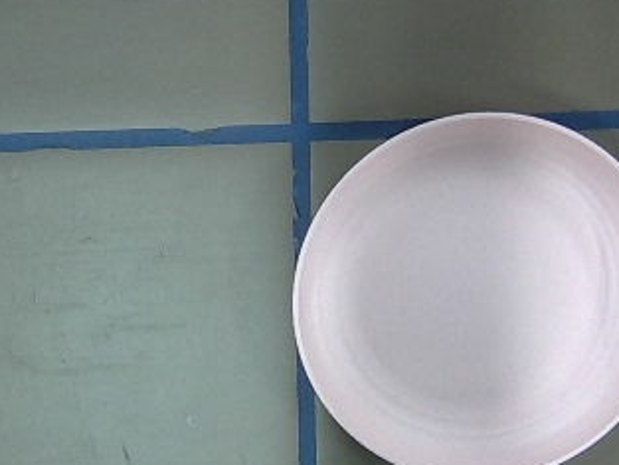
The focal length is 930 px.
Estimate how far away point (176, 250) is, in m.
0.511
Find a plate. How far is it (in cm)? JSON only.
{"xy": [483, 285], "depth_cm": 50.6}
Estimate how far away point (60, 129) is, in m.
0.500
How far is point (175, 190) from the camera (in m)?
0.505
